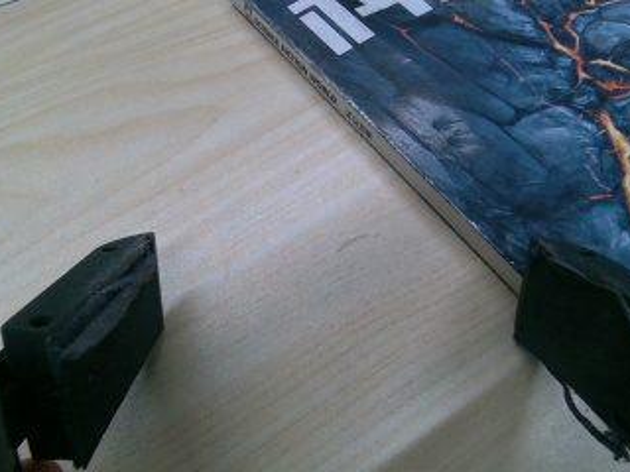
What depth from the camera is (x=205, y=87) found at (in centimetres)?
13.4

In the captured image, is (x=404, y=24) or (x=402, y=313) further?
(x=404, y=24)

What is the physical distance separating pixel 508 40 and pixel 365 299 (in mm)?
95

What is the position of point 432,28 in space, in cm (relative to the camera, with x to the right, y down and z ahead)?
(3.7, -6.6, 13.5)

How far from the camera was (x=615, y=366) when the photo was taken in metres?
0.067

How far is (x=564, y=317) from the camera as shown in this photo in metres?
0.076

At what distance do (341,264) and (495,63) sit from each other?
0.257ft

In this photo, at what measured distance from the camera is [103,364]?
2.55 inches

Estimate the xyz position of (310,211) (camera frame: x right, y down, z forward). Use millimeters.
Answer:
(-1, -6, 112)

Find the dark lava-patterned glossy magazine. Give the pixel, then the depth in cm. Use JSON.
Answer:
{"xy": [573, 118], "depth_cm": 11.8}

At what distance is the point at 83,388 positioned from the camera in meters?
0.060

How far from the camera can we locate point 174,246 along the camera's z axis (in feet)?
0.350

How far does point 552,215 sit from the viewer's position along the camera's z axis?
4.12 inches

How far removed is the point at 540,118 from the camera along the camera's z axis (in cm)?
11.8

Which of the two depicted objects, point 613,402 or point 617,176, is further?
point 617,176

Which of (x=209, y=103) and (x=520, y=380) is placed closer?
(x=520, y=380)

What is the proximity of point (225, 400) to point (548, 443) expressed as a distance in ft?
0.218

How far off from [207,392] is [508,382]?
6.5 centimetres
